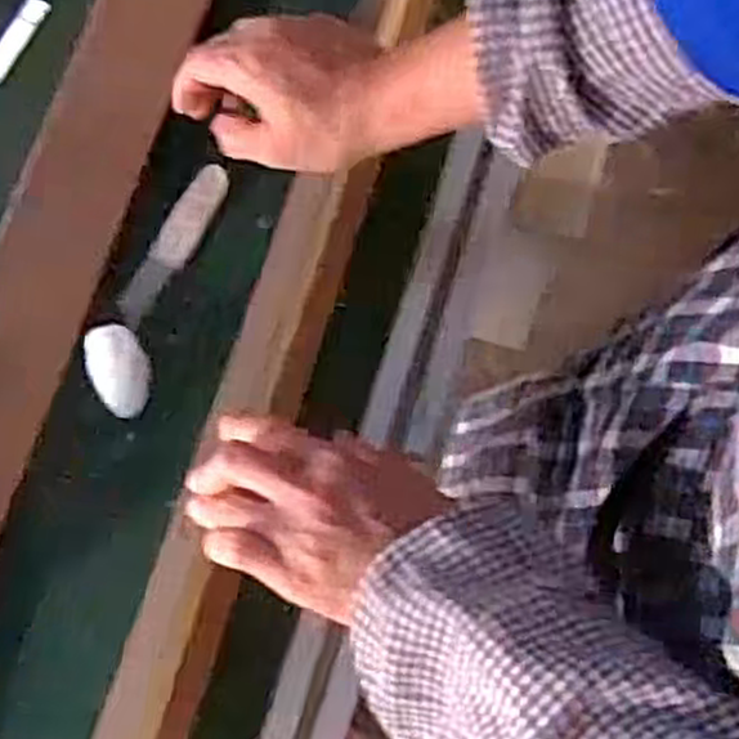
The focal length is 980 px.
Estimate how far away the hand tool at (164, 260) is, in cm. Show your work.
Edge pixels: (214, 163), (115, 418)
Real size across the line of sight ~ 14.9 cm
Apparent size = sqrt((214 - 115)**2 + (418 - 163)**2) = 274 px
Distance = focal length * real size / apparent size = 980 * 14.9 / 274 = 53.3 cm
